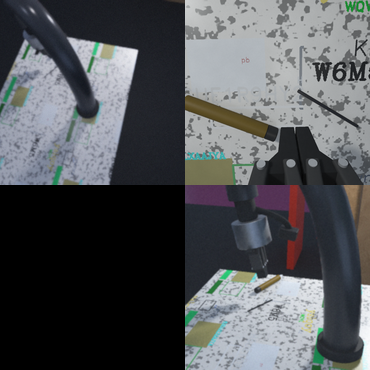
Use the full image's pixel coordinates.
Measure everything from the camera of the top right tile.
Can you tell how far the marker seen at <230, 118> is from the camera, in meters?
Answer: 0.148 m
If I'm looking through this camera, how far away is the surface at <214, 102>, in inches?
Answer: 6.3 in
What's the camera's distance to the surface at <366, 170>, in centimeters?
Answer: 17.6 cm
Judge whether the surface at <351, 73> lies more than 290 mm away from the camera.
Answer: no
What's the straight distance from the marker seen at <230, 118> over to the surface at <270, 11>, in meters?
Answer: 0.115 m
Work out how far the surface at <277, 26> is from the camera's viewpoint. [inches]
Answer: 5.7 in
